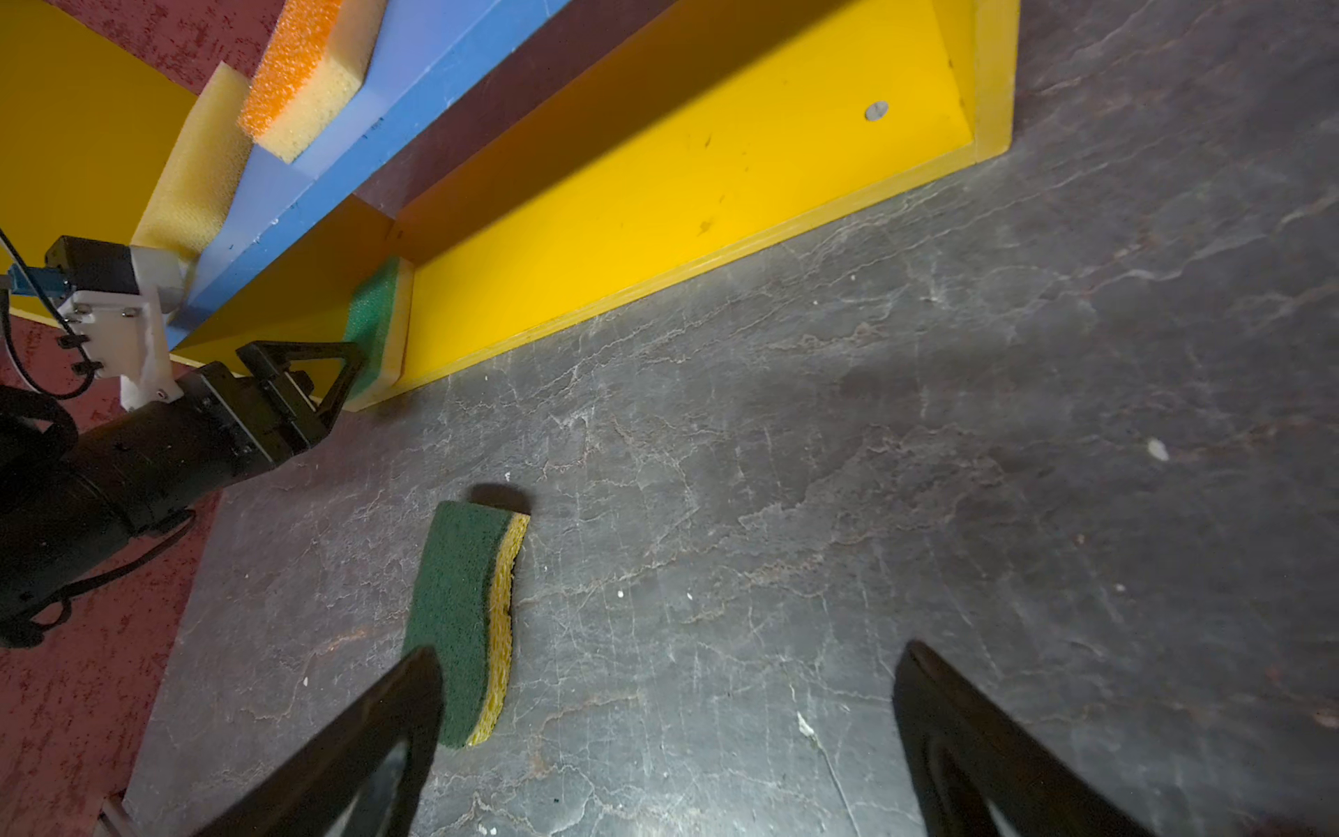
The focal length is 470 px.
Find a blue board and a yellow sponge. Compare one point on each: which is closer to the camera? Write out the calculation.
Blue board: at (443, 42), depth ≈ 15.4 cm
Yellow sponge: at (206, 161), depth ≈ 28.9 cm
Comparison: 15.4 < 28.9
Answer: blue board
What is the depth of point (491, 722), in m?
0.246
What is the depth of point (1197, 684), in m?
0.124
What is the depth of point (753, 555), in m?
0.199
